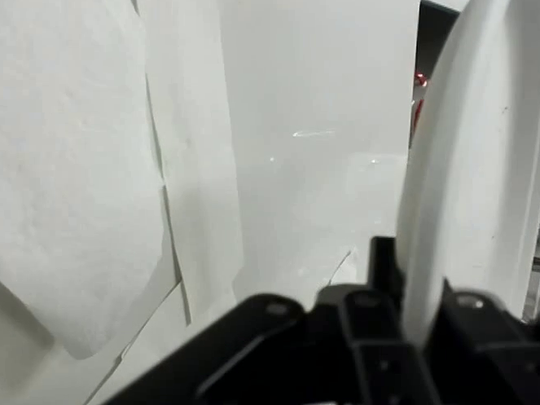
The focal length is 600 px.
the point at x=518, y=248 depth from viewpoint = 23 centimeters
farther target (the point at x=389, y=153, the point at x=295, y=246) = the point at x=389, y=153
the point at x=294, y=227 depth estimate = 56 centimeters
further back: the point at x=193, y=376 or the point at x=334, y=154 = the point at x=334, y=154
